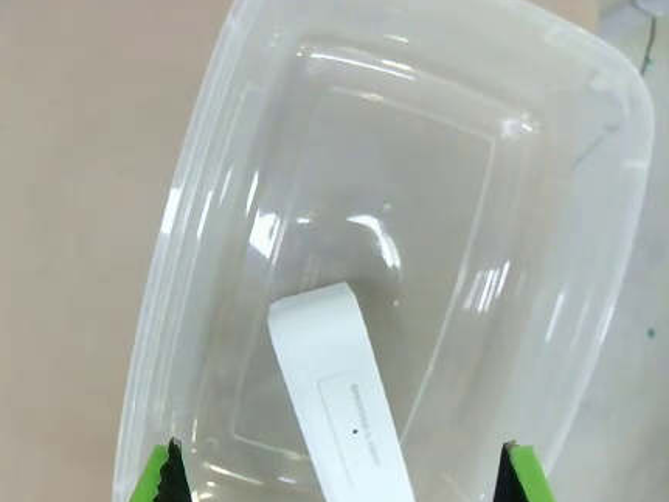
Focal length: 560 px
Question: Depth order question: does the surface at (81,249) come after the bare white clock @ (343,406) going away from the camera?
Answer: yes

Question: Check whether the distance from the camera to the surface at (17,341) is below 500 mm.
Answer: yes

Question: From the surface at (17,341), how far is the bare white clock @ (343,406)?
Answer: about 23.1 cm

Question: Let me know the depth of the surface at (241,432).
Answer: about 35.7 cm

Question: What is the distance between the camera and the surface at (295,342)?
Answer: about 28.0 cm

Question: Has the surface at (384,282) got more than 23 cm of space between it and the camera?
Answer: yes

